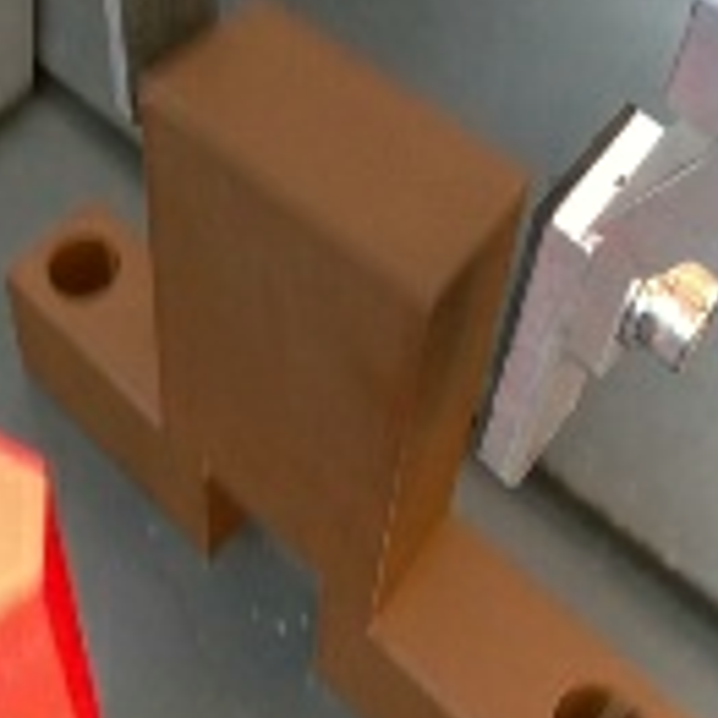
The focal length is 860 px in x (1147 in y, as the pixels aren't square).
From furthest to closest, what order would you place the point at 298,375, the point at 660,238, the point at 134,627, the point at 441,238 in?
the point at 134,627 > the point at 298,375 > the point at 441,238 > the point at 660,238

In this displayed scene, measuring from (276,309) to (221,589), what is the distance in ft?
0.270

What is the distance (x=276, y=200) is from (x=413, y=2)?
0.131m

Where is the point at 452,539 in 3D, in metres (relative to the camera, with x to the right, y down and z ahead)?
(0.020, 0.030, 0.190)

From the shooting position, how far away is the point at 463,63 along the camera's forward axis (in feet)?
0.797

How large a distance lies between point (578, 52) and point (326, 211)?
12.5cm

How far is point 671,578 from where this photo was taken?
0.225 m

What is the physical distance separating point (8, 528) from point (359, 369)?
6.1 centimetres

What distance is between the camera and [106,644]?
0.199 m

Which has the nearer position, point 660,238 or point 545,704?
point 660,238

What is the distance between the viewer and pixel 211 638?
0.666ft

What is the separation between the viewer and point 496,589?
0.185 metres

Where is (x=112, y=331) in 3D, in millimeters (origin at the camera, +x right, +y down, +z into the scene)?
(-61, -5, 209)

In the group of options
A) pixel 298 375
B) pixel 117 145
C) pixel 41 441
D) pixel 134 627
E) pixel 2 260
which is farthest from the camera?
pixel 117 145

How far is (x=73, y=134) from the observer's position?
293mm

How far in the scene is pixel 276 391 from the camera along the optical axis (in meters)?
0.159

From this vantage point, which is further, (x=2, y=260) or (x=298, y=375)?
(x=2, y=260)

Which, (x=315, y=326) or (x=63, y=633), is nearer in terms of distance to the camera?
(x=63, y=633)

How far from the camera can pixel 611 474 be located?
8.80 inches

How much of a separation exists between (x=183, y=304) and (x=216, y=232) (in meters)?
0.021

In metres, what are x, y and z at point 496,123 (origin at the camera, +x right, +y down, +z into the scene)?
(0.036, -0.048, 0.238)

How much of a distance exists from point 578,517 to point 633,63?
0.089 meters

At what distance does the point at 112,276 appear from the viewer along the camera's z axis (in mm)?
233
